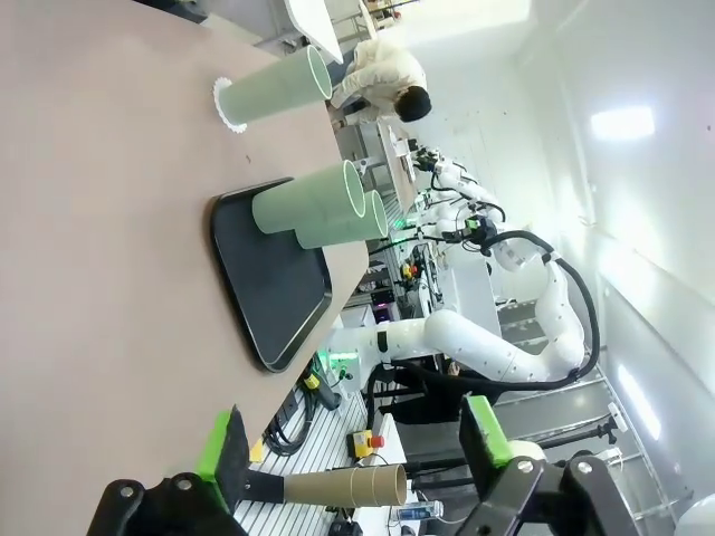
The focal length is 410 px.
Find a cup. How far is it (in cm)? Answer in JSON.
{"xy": [324, 198], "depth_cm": 55.6}
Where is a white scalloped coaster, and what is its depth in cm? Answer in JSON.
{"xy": [221, 83], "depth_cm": 57.2}
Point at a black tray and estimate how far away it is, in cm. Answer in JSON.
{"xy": [276, 281], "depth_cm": 63.2}
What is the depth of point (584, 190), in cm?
371.9
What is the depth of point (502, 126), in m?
4.778
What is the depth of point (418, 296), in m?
2.611
